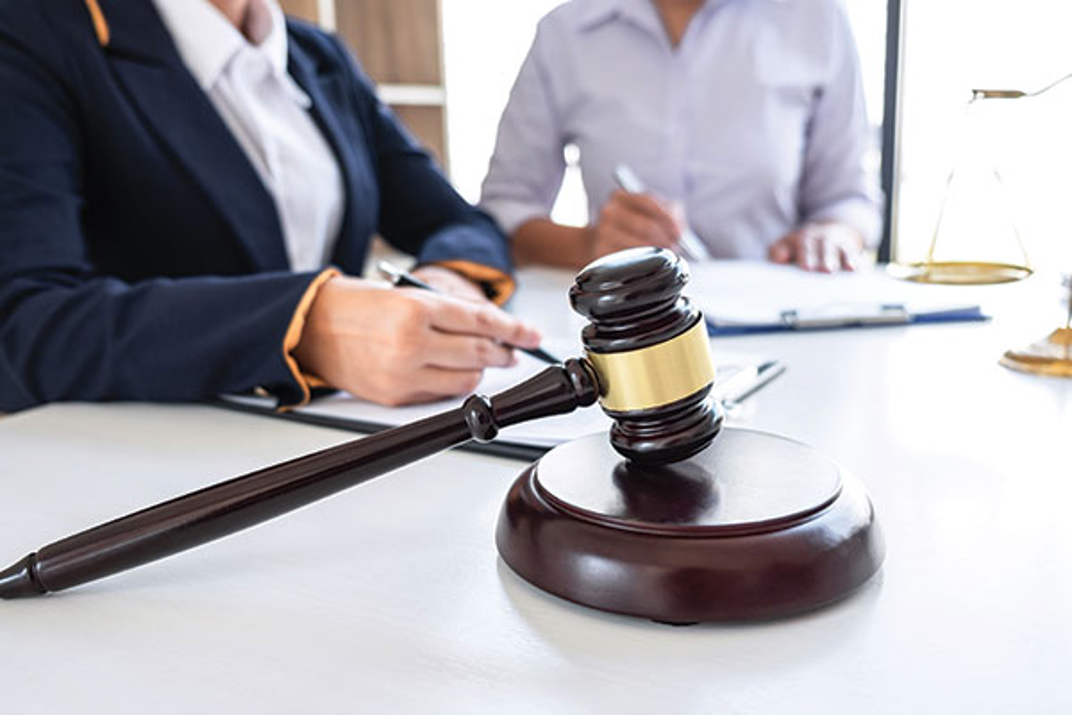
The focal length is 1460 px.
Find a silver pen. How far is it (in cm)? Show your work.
Position in the image: (685, 236)
Endpoints: (615, 167), (706, 258)
Span in pixels = sqrt((706 - 615)^2 + (258 - 167)^2) = 129 px
True span ≈ 9.6 cm
Distance = focal length * true span / span in pixels = 1460 * 9.6 / 129 = 108.7 cm
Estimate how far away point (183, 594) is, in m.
0.519
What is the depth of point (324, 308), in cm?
71.0
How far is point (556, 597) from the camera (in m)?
0.510
